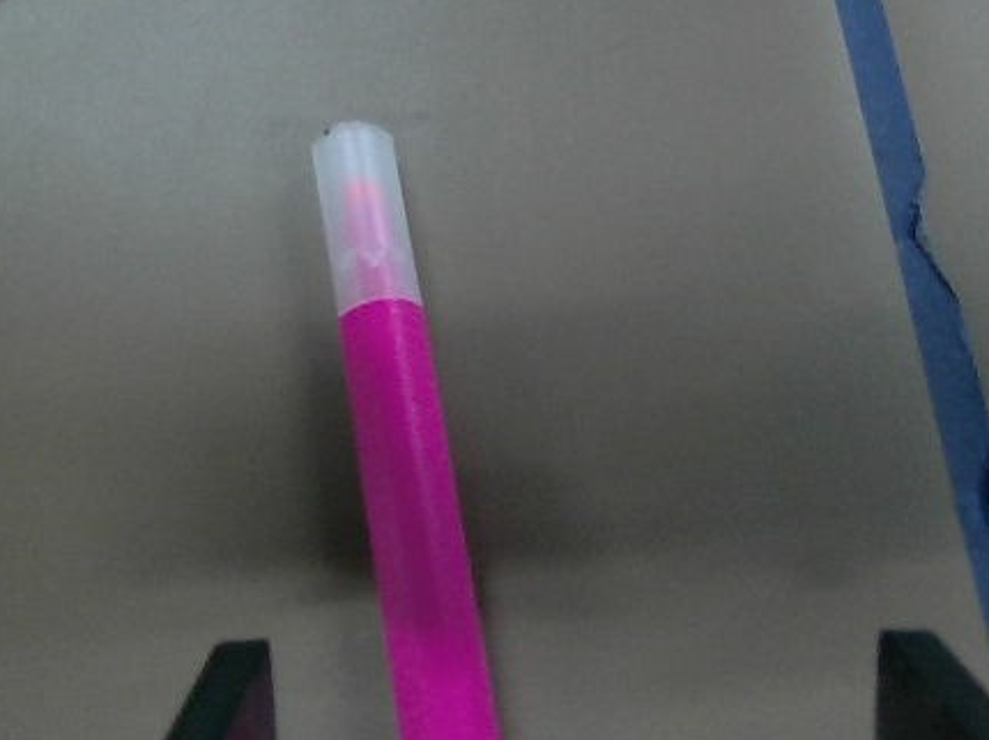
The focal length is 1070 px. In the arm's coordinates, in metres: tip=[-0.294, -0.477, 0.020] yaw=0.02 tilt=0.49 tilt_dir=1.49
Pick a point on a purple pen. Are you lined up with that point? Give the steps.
Purple pen: pixel (422, 561)
Where the gripper would land: (555, 673)
Offset right in the picture: about -0.022 m
Offset up in the picture: about 0.017 m
Picture right, in the arm's axes = (cos(yaw), sin(yaw)) = (cos(0.02), sin(0.02)) = (1.000, 0.020)
Picture up, in the arm's axes = (-sin(yaw), cos(yaw)) = (-0.020, 1.000)
Move = offset right * picture right + offset up * picture up = -0.022 * (1.000, 0.020) + 0.017 * (-0.020, 1.000) = (-0.022, 0.017) m
Goal = tip + move = (-0.294, -0.477) + (-0.022, 0.017) = (-0.316, -0.460) m
Length of the move = sqrt((-0.022)^2 + 0.017^2) = 0.028 m
Lined up (within 0.02 m)? 0.028 >= 0.02, so no
